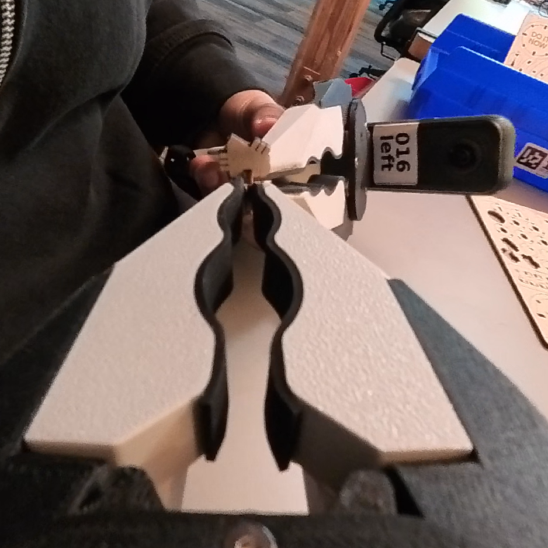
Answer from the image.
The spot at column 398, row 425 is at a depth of 7 centimeters.
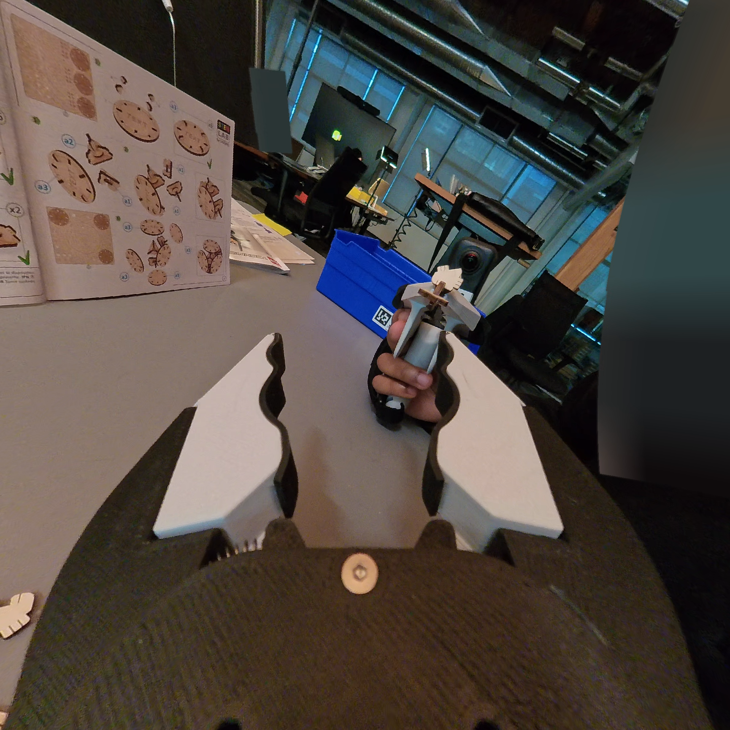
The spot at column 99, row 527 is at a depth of 6 centimeters.
